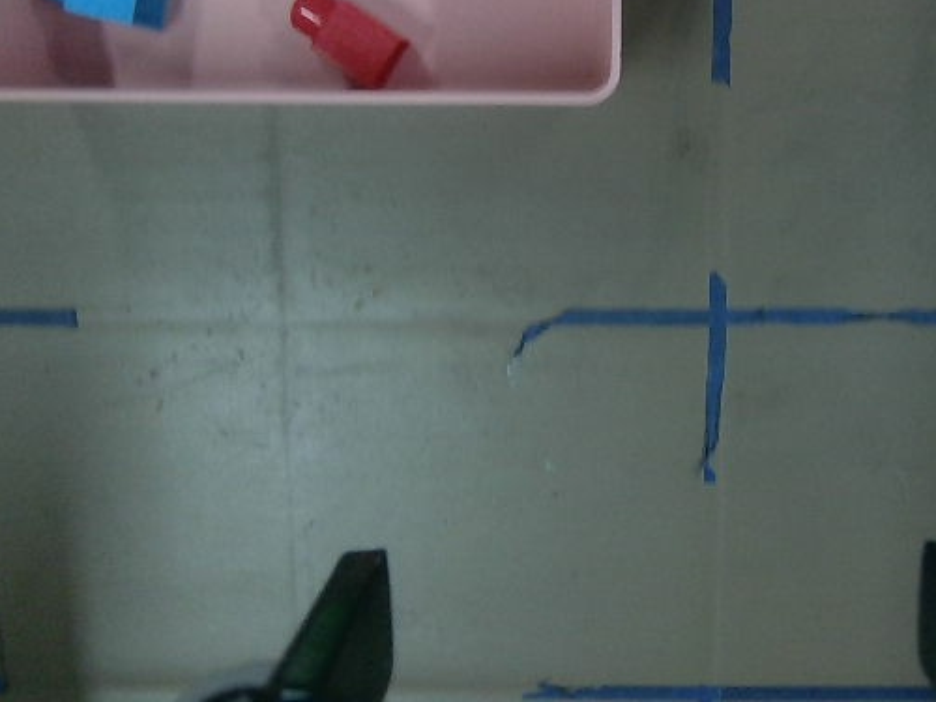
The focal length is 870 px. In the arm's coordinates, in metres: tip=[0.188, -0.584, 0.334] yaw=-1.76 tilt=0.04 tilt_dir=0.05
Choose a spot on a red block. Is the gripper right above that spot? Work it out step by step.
Red block: pixel (351, 38)
Spot straight below the gripper: (614, 309)
Error right in the picture ≈ -0.134 m
Error up in the picture ≈ 0.151 m
Picture right, in the arm's axes = (cos(yaw), sin(yaw)) = (cos(-1.76), sin(-1.76)) = (-0.188, -0.982)
Picture up, in the arm's axes = (-sin(yaw), cos(yaw)) = (0.982, -0.188)
Move = error right * picture right + error up * picture up = -0.134 * (-0.188, -0.982) + 0.151 * (0.982, -0.188) = (0.173, 0.103) m
Target = tip + move = (0.188, -0.584) + (0.173, 0.103) = (0.361, -0.481) m
Length of the move = sqrt(0.173^2 + 0.103^2) = 0.201 m
Lined up (within 0.02 m)? 0.201 >= 0.02, so no
